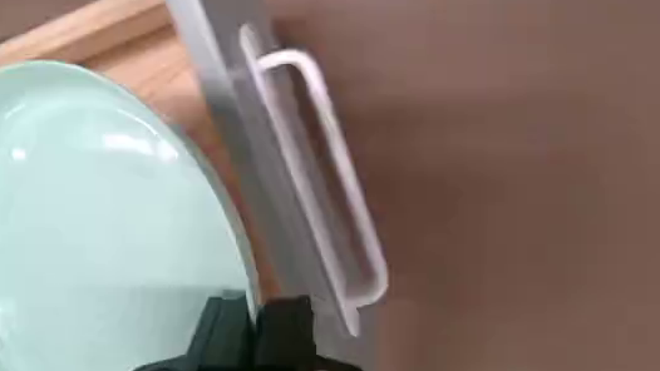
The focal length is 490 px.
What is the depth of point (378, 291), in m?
0.30
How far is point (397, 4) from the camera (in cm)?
49.0
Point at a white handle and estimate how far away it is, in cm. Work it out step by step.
Position in the image: (351, 301)
Edges: (278, 51), (372, 304)
Size in the image = √((372 − 278)² + (304 − 51)²) = 270 px
Actual size ≈ 16.6 cm
Depth = focal length × actual size ÷ size in the image = 490 × 16.6 ÷ 270 = 30.1 cm
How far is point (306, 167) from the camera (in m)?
0.30
